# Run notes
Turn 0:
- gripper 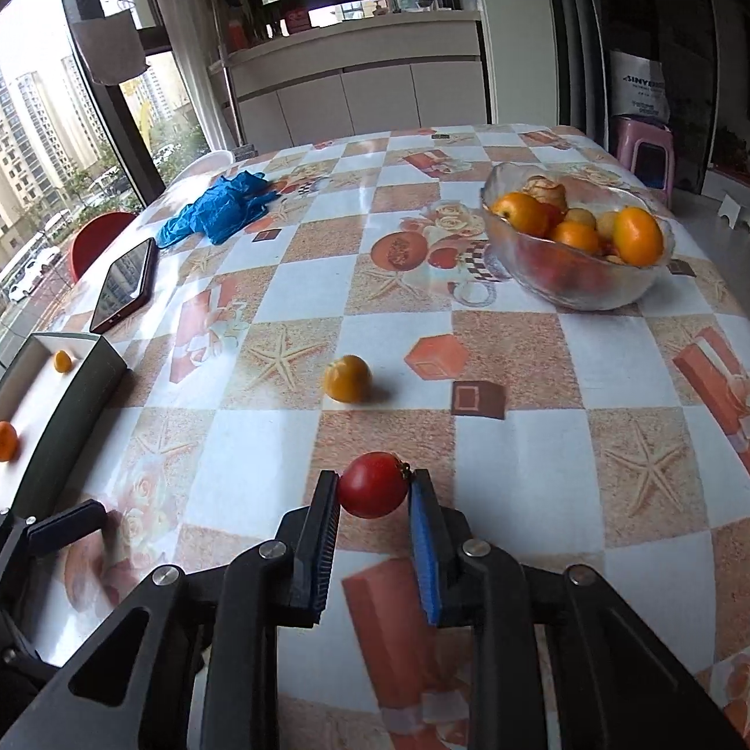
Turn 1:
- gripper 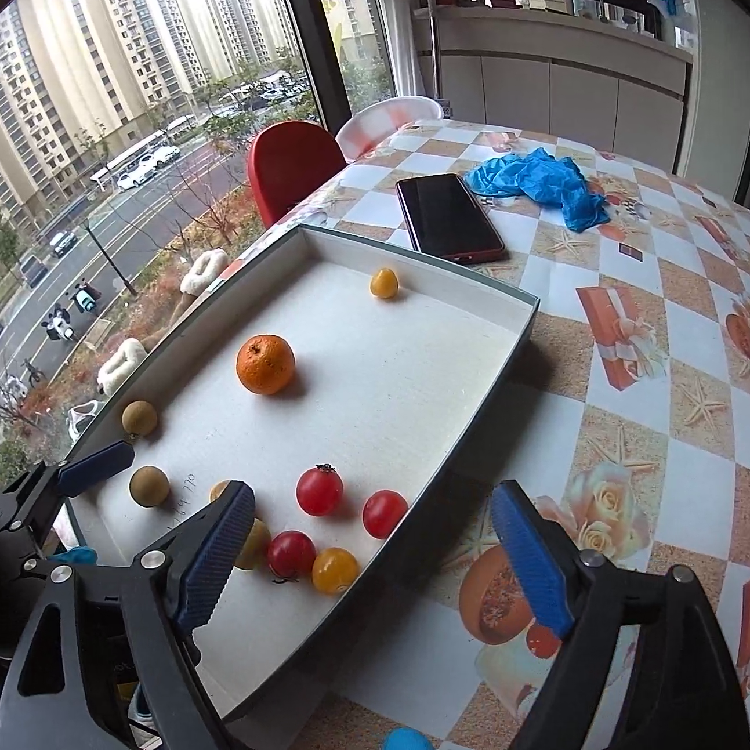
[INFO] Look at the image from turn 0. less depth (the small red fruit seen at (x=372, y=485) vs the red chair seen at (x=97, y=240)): The small red fruit
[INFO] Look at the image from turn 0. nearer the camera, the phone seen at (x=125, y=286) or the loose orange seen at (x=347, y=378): The loose orange
